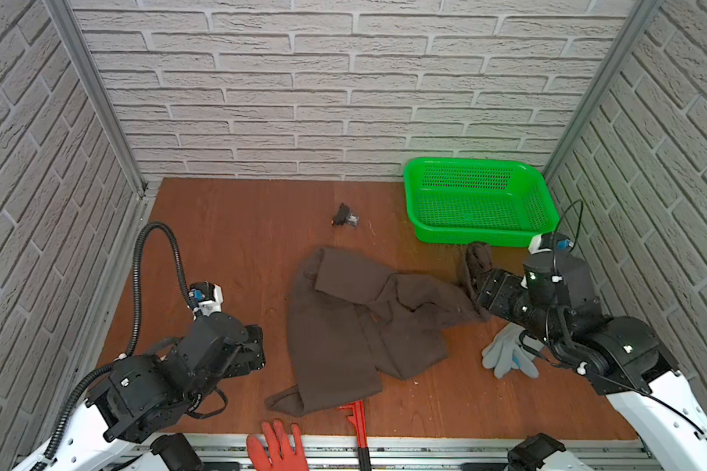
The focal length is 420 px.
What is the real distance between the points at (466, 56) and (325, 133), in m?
0.393
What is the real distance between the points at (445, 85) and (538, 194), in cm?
39.2
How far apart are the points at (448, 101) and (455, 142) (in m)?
0.141
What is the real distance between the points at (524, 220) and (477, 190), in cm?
15.6
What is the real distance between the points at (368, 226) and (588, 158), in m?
0.590
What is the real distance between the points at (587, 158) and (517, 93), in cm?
25.1
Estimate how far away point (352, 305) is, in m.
0.974
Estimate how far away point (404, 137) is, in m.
1.166
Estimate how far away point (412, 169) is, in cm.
117.8
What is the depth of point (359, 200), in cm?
122.3
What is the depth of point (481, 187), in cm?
123.6
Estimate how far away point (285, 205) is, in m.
1.194
